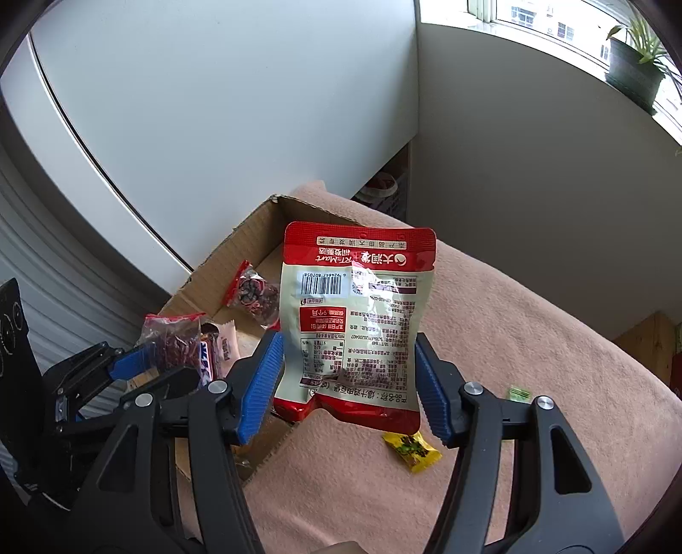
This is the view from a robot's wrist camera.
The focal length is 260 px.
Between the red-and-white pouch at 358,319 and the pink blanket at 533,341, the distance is 207 millimetres.
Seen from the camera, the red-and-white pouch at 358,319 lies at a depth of 112 millimetres.
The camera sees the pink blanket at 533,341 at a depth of 201 millimetres.
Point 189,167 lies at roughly 227 millimetres from the camera.
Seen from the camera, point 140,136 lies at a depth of 163 millimetres.
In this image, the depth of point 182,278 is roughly 274 millimetres.
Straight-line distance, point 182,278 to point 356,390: 265 millimetres.
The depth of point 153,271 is 234 millimetres.
